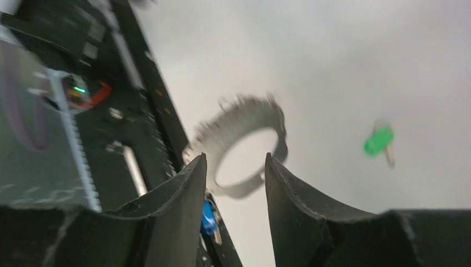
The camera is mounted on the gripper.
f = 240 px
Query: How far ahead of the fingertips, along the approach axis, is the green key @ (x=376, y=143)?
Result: Around 121 millimeters forward.
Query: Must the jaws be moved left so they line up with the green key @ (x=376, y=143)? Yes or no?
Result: no
